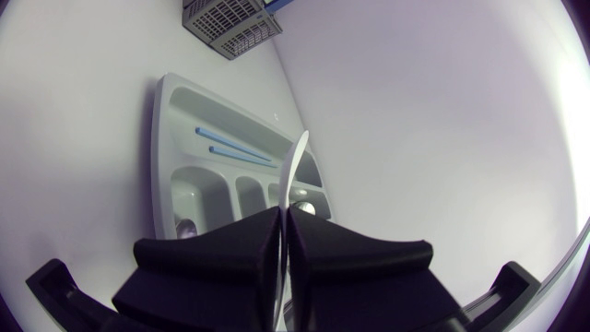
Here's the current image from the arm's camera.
Operator: Guess how far the spot at column 134, row 102 is from the lens. (Unit: cm) Answer in JSON.
Robot: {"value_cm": 15}
Operator: In this picture, how far from the camera is the spot at column 147, row 227, in cm? Answer in JSON.
Robot: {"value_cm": 13}
Operator: Could you estimate how much farther the spot at column 353, row 184 is from the camera than the spot at column 230, row 102, in cm? Answer in JSON.
Robot: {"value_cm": 44}
Operator: I'm trying to tell which is farther from the camera, the spot at column 226, row 120 or the spot at column 118, row 103. Answer in JSON.
Robot: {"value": "spot at column 226, row 120"}
Operator: Please determine how far apart the spot at column 134, row 102 and the spot at column 147, row 227 are. (Unit: cm) Answer in JSON.
Robot: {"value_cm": 11}
Operator: Based on this photo, what's the distance between the spot at column 353, row 184 and the spot at column 230, row 102, in cm? Answer in JSON.
Robot: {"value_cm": 55}
Operator: Can you tell how far the spot at column 111, row 97 is from the camera, in cm? Answer in JSON.
Robot: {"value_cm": 13}
